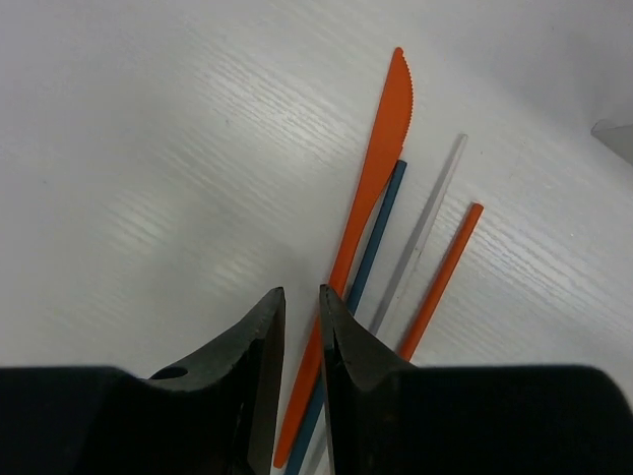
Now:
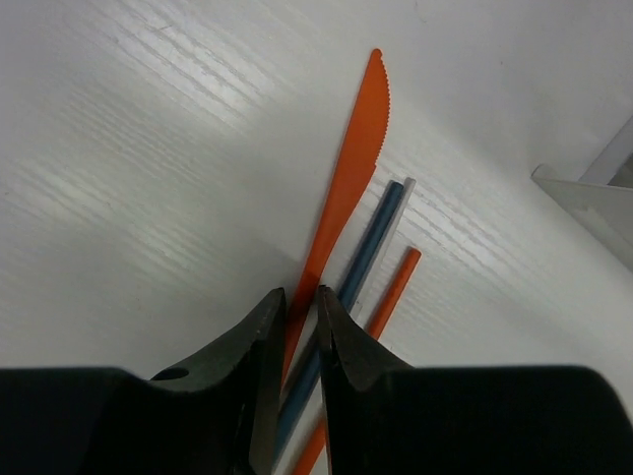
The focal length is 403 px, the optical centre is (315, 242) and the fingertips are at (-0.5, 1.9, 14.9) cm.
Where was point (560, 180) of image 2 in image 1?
[620, 126]
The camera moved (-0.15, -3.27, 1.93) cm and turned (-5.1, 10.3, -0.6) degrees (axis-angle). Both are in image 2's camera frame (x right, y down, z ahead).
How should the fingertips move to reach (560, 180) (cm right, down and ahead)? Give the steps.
Match in image 1: (620, 126)
Lens distortion: small
With the camera's turn undone = (620, 126) rotated by (5.1, -10.3, 0.6) degrees = (526, 104)
Disparity in y = 104 - 180 = -76 px
Pixels from centre = 104 - 242 = -138 px
Depth = (focal length · move down - pixels from centre · move ahead) / disparity = (403 · (-3.27) - (-138) · 1.93) / (-76) = (-1317.81 - (-266.34)) / (-76) = -1051.47 / (-76) = 13.8 cm
Right of the camera = (x - centre x) · depth / focal length = (560 - 315) · 13.8 / 403 = 8.4 cm
Down from the camera = (y - centre y) · depth / focal length = (180 - 242) · 13.8 / 403 = -2.1 cm
From the fingertips = (right, down, depth) - fingertips = (8.4, -2.1, 13.8) - (-0.5, 1.9, 14.9) = (8.9, -4.0, -1.1) cm
Between the fingers? no
